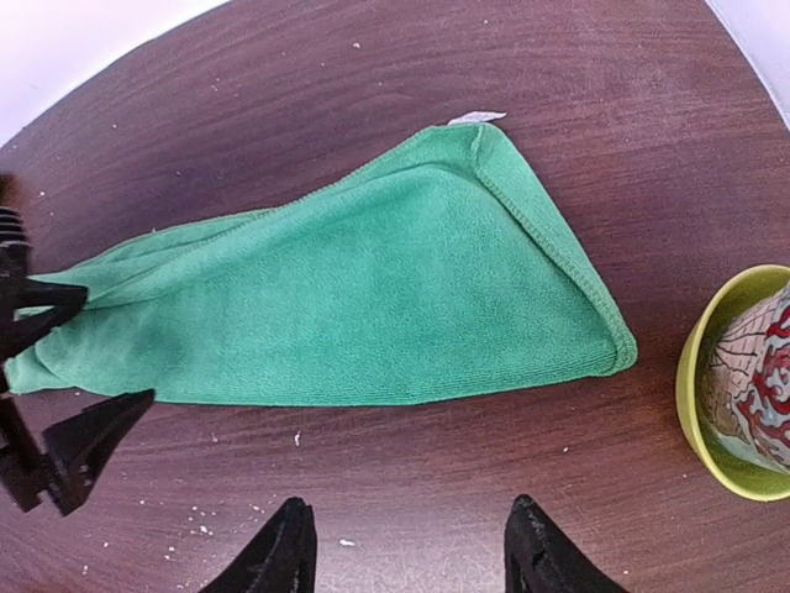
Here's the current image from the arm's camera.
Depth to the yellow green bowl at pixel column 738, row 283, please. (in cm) 15.4 cm
